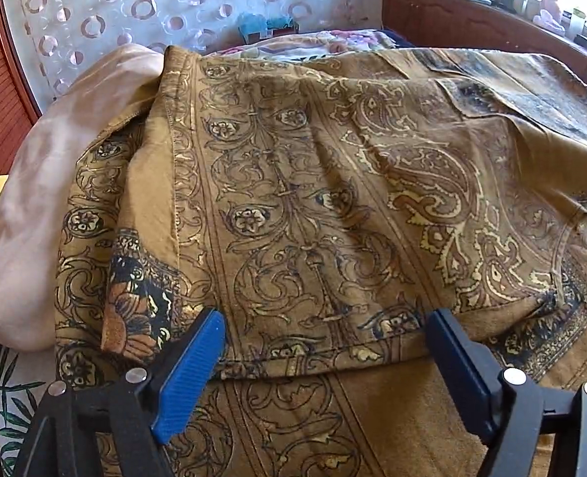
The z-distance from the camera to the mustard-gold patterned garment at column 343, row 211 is 5.7 inches.
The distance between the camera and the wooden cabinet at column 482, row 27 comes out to 40.6 inches.
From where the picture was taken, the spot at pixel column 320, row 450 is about 3.5 inches away.
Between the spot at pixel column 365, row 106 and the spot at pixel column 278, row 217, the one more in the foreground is the spot at pixel column 278, row 217.
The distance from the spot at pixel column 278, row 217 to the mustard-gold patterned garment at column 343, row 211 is 1.2 inches.
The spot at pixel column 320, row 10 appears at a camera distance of 60.1 inches.
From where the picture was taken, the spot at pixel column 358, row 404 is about 3.8 inches away.
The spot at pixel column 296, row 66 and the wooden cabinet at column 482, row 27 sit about 60.4 inches from each other.
